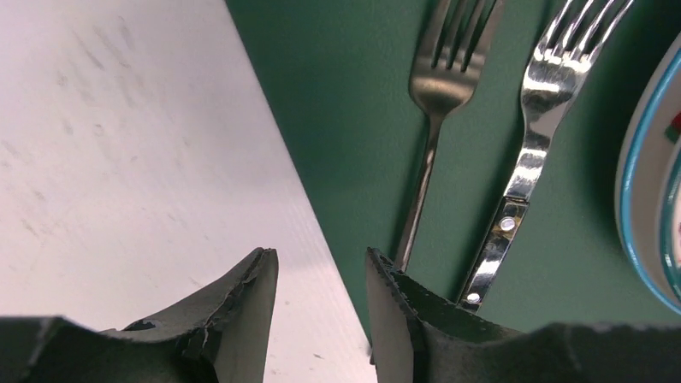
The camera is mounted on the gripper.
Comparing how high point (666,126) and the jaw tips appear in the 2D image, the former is higher.
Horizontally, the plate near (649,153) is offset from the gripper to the right.
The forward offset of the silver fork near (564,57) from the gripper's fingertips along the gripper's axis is 5.6 centimetres.
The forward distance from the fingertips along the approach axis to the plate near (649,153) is 2.2 centimetres.
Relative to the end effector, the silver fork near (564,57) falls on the right.
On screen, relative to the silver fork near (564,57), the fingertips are lower.
